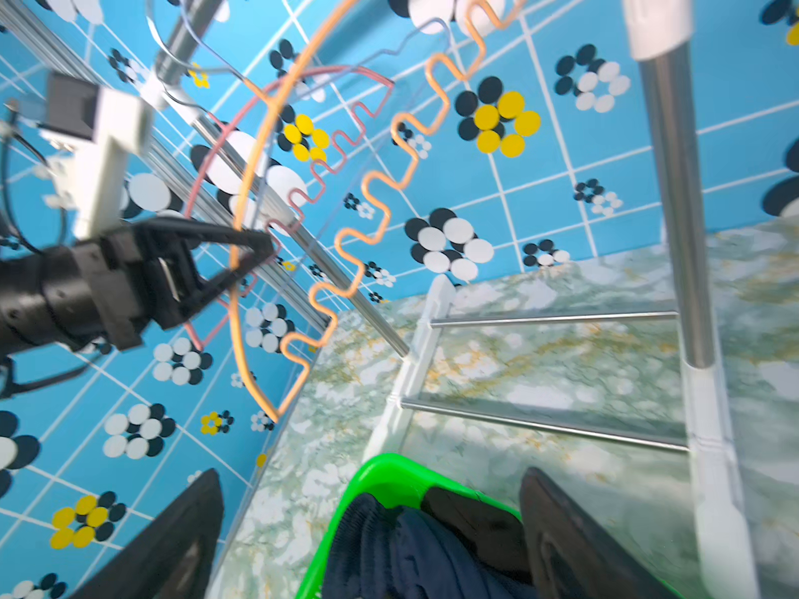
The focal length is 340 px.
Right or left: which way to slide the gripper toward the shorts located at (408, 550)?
right
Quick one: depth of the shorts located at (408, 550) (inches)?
~12.9 inches
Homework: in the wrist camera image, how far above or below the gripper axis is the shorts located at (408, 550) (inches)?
10.4 inches down
